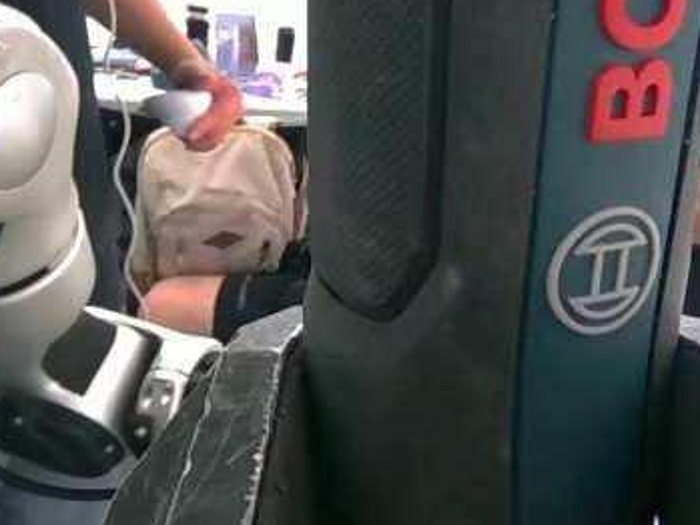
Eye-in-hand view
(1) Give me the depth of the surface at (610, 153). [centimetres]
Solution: 5.9 cm
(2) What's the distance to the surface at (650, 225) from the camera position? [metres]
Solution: 0.063 m
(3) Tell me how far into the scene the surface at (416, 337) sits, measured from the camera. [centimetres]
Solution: 6.6 cm
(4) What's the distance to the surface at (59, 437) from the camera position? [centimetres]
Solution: 38.2 cm
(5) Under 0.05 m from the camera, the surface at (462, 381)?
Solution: no
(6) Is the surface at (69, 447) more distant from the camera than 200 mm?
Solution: yes
